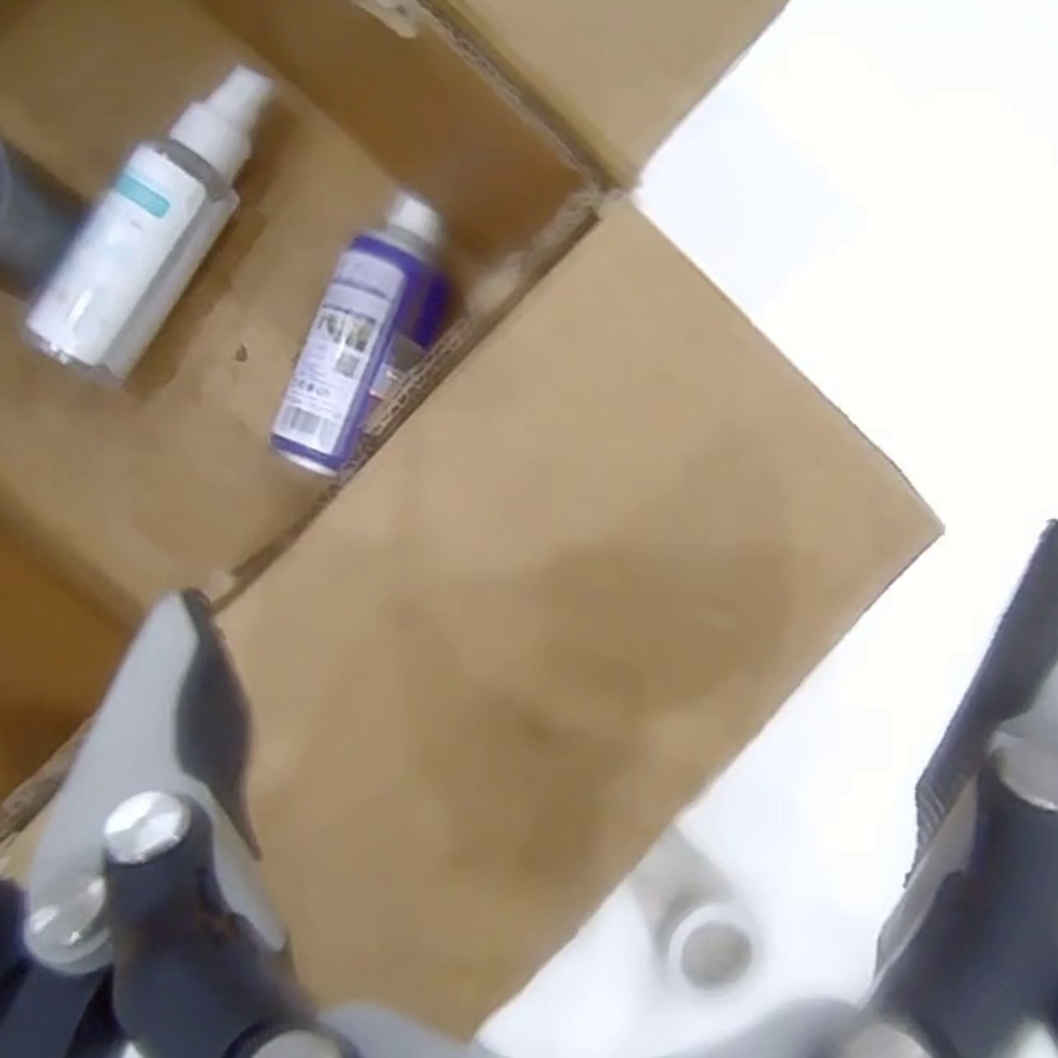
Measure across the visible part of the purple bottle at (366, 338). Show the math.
Physical size ~ 11.6 cm
Edges: (303, 467), (431, 210)
Size in the image = sqrt((431 - 303)**2 + (467 - 210)**2) = 287 px
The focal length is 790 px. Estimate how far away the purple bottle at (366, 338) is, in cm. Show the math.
Distance from the camera = focal length * physical size / size in the image = 790 * 11.6 / 287 = 31.9 cm
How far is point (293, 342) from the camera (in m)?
0.338
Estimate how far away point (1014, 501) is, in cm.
39.0
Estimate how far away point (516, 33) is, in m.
0.186
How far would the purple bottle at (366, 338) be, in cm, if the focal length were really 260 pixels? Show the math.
Distance from the camera = focal length * physical size / size in the image = 260 * 11.6 / 287 = 10.5 cm
